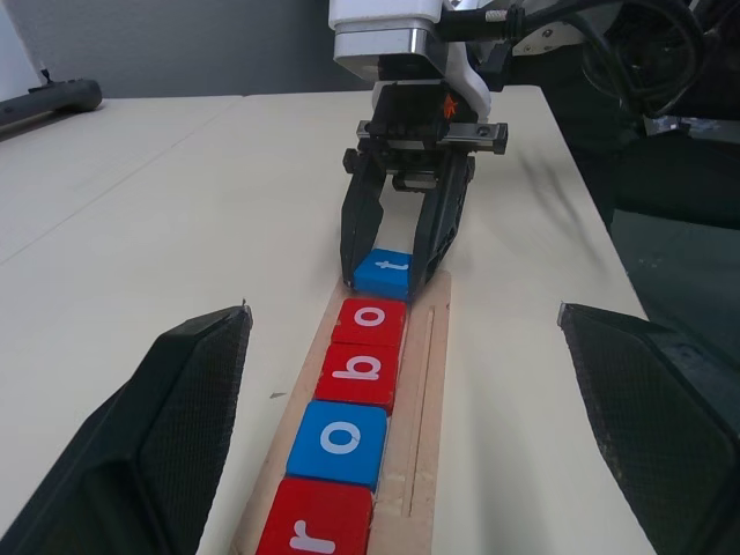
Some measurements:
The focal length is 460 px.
Camera directions only: what left/right, up/down and forward/back move takes the red tile located at (317, 517) to the blue tile located at (340, 439)? In cm, please. A rough figure will do. -> right 1 cm; up 2 cm; forward 2 cm
Do you think the blue tile located at (340, 439) is narrow enough for the gripper fingers if they open to 4.6 cm? -> yes
